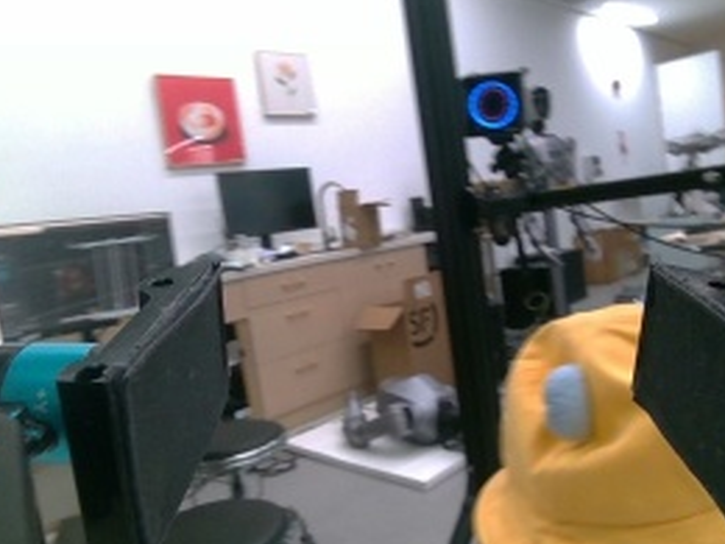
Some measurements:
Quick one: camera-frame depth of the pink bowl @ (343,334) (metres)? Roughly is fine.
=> This photo doesn't show any pink bowl.
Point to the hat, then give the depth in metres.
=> (603,495), 0.3 m
